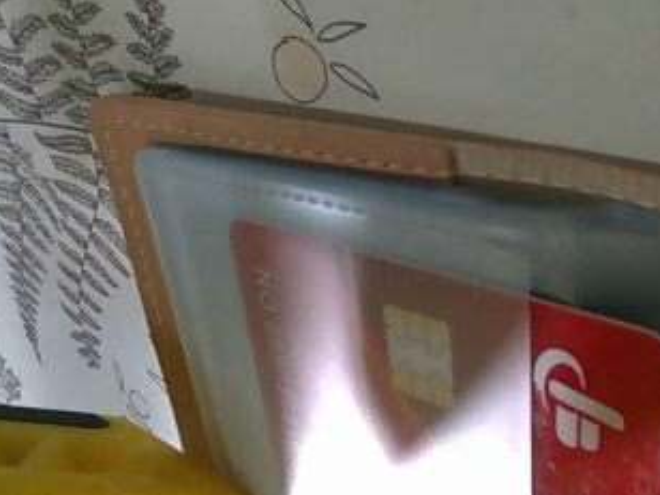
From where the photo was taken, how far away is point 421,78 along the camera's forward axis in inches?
3.46

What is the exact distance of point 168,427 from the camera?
16.0cm

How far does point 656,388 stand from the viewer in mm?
69

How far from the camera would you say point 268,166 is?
0.098 meters

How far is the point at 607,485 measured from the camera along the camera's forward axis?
7.6cm

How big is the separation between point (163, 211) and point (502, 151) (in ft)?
0.167

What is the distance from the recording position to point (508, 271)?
0.075 metres

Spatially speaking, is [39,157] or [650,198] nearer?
[650,198]

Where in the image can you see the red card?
[605, 436]

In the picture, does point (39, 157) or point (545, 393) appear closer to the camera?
point (545, 393)

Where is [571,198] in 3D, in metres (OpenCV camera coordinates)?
(0.022, -0.005, 0.076)

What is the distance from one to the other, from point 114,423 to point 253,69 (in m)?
0.071

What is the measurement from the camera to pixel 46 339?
180 mm

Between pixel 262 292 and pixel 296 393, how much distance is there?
0.014m

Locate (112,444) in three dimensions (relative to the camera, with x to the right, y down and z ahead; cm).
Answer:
(-3.5, 3.2, 13.9)

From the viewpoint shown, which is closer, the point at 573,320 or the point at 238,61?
the point at 573,320

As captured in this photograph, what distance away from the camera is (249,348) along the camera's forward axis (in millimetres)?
112

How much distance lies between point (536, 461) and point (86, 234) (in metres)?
0.095
